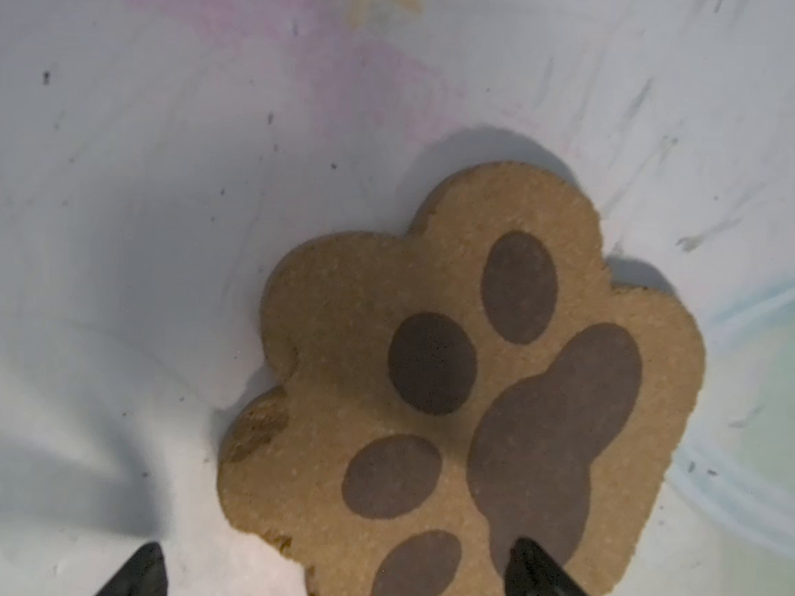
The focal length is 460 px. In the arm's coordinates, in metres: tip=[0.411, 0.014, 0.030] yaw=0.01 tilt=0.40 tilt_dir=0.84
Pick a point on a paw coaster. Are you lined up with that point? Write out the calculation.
Paw coaster: at (463, 417)
Going straight down, the gripper lands at: (324, 504)
Error right in the image ≈ 0.033 m
Error up in the image ≈ 0.017 m
Image right, in the arm's axes = (cos(yaw), sin(yaw)) = (cos(0.01), sin(0.01)) = (1.000, 0.010)
Image up, in the arm's axes = (-sin(yaw), cos(yaw)) = (-0.010, 1.000)
Move = error right * image right + error up * image up = 0.033 * (1.000, 0.010) + 0.017 * (-0.010, 1.000) = (0.033, 0.017) m
Goal = tip + move = (0.411, 0.014) + (0.033, 0.017) = (0.444, 0.031) m
Distance to move = sqrt(0.033^2 + 0.017^2) = 0.037 m
Lined up (within 0.02 m)? 0.037 >= 0.02, so no
